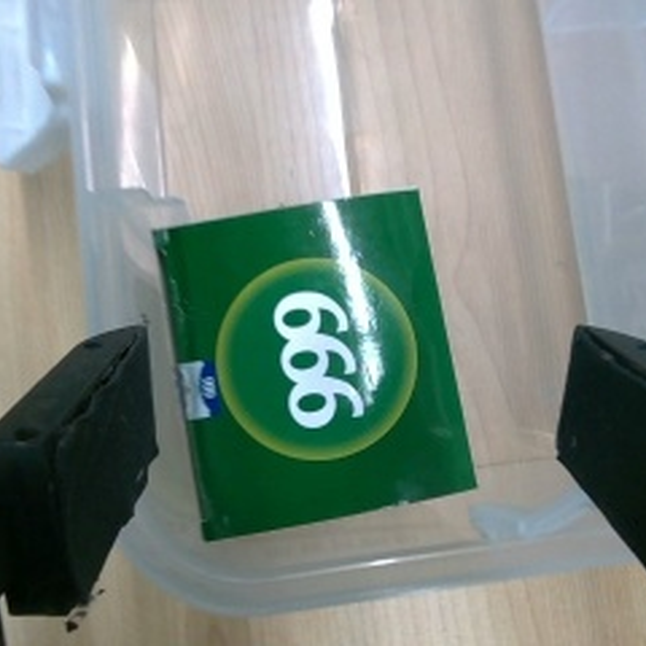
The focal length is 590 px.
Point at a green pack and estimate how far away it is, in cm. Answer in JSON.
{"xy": [305, 305], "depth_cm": 16.0}
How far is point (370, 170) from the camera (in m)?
0.247
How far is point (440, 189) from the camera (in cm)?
24.8
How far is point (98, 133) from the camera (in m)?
0.150
